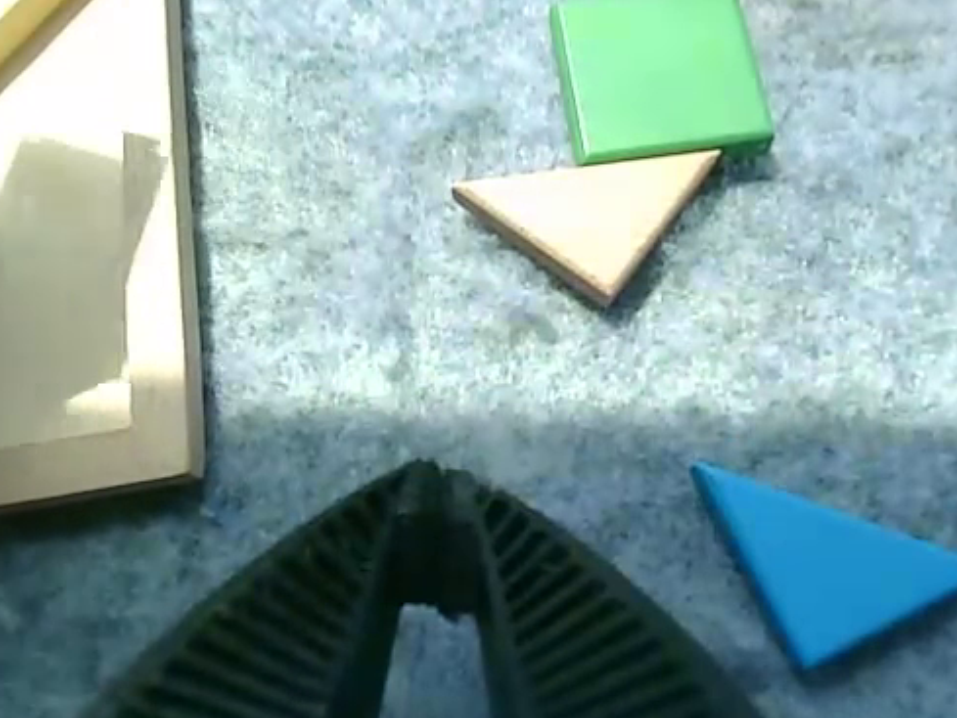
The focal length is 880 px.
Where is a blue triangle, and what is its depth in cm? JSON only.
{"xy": [836, 580], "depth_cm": 13.8}
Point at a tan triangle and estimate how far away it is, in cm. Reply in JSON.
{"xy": [588, 222], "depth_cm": 15.4}
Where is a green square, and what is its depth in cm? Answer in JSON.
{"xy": [658, 61], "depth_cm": 16.3}
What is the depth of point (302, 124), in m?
0.17
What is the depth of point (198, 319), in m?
0.16
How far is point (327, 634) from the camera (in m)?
0.09
